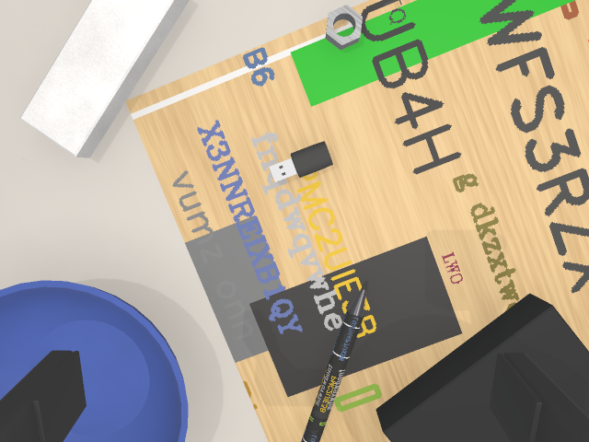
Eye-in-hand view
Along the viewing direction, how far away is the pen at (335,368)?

About 226 mm from the camera.

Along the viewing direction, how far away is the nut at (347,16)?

About 211 mm from the camera.

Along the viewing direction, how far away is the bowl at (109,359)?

About 233 mm from the camera.

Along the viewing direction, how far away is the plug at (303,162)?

About 212 mm from the camera.

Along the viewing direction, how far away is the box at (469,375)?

About 210 mm from the camera.

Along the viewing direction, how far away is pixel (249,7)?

About 217 mm from the camera.

